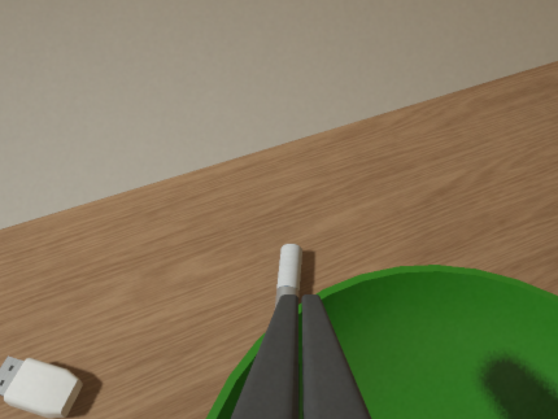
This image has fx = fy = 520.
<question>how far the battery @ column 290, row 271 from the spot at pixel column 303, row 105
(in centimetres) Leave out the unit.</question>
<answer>143.1</answer>
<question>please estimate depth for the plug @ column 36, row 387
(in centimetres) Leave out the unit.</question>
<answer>21.0</answer>
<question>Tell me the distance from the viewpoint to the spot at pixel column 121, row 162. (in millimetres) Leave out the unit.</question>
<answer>1456</answer>
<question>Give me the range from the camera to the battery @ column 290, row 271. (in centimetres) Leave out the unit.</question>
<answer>24.5</answer>
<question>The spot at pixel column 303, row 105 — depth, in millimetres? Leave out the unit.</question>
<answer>1628</answer>
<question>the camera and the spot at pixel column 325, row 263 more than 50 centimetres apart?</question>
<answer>no</answer>
